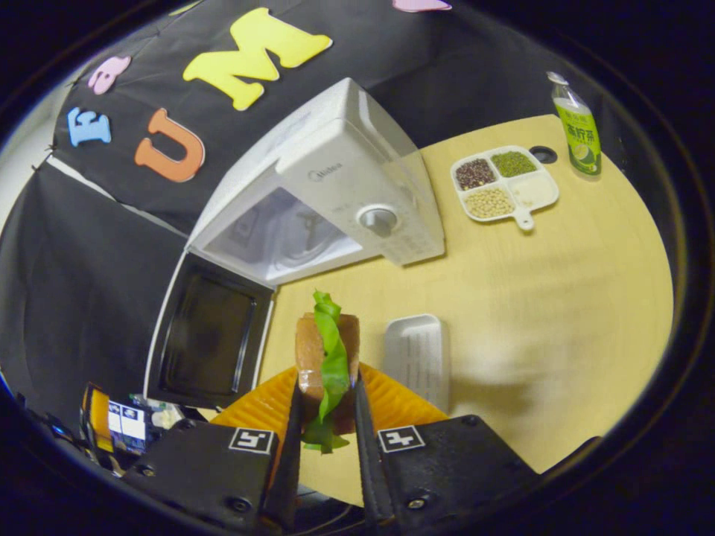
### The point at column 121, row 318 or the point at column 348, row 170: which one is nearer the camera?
the point at column 348, row 170

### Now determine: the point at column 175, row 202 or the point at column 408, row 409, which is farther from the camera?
the point at column 175, row 202

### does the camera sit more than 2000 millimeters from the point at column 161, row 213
no

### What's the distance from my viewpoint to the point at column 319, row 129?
182 millimeters

